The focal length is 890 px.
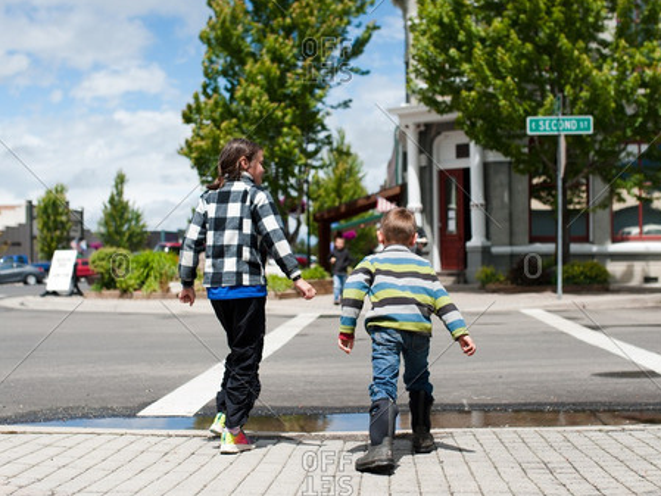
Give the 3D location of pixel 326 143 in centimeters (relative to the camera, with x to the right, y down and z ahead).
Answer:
(-14, -323, 2752)

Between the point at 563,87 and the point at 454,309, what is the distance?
48.0ft

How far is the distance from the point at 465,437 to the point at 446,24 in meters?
15.0

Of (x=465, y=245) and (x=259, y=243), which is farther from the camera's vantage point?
(x=465, y=245)

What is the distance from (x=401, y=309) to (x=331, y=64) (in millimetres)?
22680

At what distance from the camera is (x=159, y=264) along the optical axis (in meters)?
22.3

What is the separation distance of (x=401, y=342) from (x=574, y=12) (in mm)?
14626

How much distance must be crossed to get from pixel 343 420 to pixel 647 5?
15026 millimetres

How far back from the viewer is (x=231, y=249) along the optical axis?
5.17m

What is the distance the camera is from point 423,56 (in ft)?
63.6

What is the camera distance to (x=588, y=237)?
934 inches

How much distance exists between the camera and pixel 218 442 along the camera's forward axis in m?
5.30

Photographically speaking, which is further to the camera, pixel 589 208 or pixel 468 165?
pixel 468 165

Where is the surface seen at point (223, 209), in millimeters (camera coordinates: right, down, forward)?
(-633, -226, 5263)

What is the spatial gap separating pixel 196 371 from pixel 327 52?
19.4 m

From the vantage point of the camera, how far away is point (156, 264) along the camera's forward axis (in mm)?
22317

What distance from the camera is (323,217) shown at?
28.7 meters

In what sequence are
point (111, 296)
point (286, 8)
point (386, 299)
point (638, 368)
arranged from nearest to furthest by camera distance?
point (386, 299), point (638, 368), point (111, 296), point (286, 8)

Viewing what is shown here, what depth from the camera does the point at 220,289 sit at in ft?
16.9

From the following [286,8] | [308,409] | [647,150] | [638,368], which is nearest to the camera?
[308,409]

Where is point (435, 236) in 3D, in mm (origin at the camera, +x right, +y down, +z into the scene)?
(2997, -338, 25473)

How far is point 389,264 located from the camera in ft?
16.6

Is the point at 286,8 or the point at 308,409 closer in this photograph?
the point at 308,409
